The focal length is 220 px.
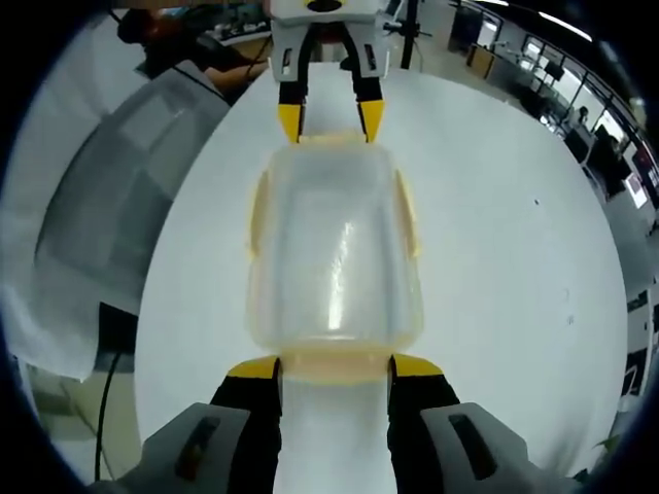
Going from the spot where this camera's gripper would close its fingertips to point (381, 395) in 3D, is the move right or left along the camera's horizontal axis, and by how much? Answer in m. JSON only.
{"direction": "right", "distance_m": 0.031}

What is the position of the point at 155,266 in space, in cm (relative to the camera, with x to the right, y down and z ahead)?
(-22.7, 1.6, 21.0)

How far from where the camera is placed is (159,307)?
190mm

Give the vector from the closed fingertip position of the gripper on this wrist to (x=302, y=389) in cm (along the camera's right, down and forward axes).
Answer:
(-4.0, 6.6, 3.7)

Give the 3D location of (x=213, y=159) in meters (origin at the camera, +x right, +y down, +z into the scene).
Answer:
(-0.188, -0.147, 0.280)

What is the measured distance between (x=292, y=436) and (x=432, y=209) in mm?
287

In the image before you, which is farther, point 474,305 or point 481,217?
point 481,217

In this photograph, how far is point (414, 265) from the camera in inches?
8.21

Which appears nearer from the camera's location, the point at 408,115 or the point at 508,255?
the point at 508,255

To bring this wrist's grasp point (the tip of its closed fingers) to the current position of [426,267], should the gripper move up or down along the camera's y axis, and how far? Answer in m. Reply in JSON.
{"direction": "up", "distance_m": 0.041}

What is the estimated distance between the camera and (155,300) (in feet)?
0.63

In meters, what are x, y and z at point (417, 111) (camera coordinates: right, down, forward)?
(0.162, -0.274, 0.335)

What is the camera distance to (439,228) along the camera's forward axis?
228 mm

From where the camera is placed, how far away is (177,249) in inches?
8.61

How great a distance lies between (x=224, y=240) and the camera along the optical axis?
223mm

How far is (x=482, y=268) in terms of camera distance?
0.687ft

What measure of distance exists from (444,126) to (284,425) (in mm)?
499

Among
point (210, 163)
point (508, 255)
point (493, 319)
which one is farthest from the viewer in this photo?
point (210, 163)

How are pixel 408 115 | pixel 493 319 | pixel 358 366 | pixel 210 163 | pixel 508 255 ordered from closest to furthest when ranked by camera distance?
1. pixel 358 366
2. pixel 493 319
3. pixel 508 255
4. pixel 210 163
5. pixel 408 115

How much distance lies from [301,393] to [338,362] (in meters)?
0.09

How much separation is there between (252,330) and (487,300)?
0.25m

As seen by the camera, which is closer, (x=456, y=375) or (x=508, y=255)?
(x=456, y=375)

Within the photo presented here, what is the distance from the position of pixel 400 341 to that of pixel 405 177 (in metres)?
0.20

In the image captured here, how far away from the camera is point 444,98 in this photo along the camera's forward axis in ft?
1.25

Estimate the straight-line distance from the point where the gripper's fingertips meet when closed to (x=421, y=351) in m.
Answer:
0.09

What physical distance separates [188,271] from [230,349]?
102 mm

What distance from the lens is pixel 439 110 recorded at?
34.6 cm
